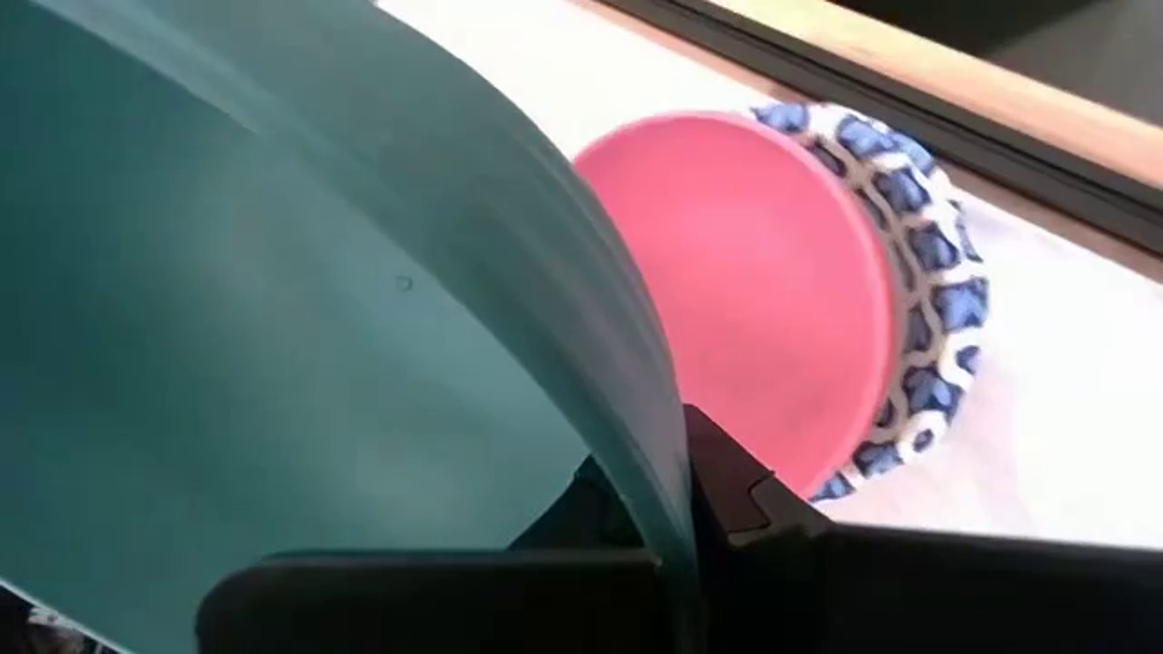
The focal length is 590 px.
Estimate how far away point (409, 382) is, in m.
0.145
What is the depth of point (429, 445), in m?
0.148
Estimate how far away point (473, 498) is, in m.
0.145
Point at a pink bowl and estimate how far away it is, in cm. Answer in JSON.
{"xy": [745, 227], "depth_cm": 22.9}
